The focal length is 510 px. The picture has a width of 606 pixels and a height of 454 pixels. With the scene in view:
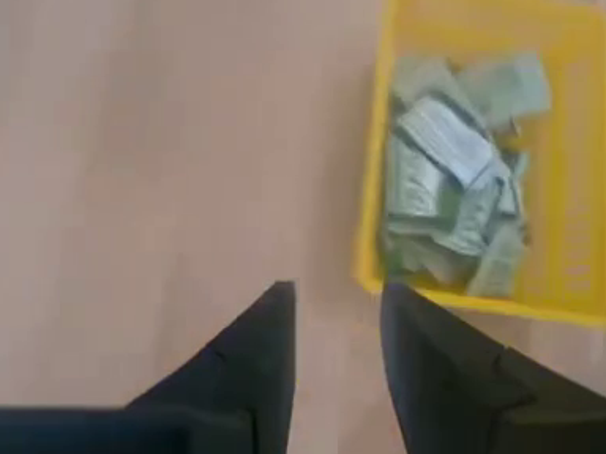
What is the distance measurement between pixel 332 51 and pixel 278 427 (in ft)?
0.772

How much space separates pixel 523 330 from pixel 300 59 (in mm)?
182

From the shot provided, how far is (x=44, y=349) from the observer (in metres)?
0.218

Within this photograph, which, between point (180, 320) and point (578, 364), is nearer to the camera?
point (180, 320)

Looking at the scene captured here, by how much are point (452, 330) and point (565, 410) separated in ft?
0.080

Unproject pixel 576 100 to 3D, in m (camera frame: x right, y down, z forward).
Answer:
(0.134, -0.062, 0.255)

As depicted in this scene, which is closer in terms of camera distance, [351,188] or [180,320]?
[180,320]

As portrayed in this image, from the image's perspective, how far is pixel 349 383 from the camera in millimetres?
241

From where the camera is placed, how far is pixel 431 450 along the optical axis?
0.254 ft

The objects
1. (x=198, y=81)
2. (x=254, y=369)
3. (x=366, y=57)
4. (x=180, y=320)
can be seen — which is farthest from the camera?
(x=366, y=57)

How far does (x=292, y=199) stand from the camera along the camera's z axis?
0.834 ft

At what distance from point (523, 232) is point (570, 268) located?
27mm

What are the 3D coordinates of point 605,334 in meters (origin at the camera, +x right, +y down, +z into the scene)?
(0.159, 0.057, 0.272)

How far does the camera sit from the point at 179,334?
0.755ft

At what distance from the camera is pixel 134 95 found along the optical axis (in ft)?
0.817

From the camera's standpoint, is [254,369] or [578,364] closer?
[254,369]

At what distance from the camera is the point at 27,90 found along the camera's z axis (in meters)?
0.239

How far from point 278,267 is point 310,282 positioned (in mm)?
17

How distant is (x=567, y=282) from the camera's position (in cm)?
23.7

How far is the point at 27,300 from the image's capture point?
220 mm

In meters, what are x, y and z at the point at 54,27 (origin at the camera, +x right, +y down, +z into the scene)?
(-0.123, -0.099, 0.248)

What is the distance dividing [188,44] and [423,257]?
158 millimetres

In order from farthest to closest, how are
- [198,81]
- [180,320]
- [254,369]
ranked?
1. [198,81]
2. [180,320]
3. [254,369]
